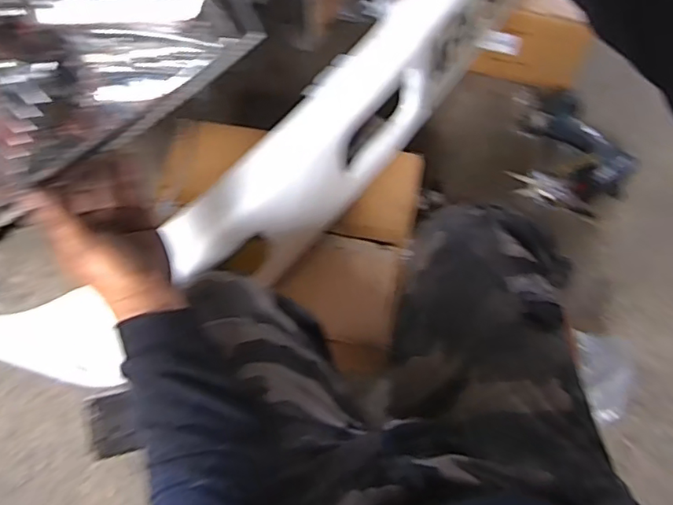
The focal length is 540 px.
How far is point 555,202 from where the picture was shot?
1.074 metres

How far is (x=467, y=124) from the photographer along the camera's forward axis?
1173 mm

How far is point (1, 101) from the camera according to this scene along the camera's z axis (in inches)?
17.50

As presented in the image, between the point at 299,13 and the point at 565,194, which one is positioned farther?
the point at 565,194

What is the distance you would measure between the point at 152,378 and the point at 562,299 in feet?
2.714

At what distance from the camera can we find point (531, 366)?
0.530 m

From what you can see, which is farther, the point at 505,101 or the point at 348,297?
the point at 505,101

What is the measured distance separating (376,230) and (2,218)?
55.2cm

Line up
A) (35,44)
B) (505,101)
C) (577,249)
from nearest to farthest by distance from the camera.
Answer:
1. (35,44)
2. (577,249)
3. (505,101)

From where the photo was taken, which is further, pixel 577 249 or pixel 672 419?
pixel 577 249

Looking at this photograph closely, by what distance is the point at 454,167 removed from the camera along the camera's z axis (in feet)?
3.847

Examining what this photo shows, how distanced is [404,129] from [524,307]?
417mm

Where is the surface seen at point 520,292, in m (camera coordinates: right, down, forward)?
(0.196, 0.042, 0.573)

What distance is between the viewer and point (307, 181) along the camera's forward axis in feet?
2.384

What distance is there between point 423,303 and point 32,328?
0.479 metres

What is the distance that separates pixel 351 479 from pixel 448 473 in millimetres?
92

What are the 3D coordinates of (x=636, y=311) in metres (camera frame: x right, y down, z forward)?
(0.565, 0.112, 0.999)

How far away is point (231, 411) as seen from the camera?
1.480 feet

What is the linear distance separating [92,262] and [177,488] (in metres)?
0.187

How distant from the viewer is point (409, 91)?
32.56 inches

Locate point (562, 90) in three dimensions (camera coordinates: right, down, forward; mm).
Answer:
(489, -351, 1137)

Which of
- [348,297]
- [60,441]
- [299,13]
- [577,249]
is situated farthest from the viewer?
[577,249]

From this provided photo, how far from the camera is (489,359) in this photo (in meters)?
0.543
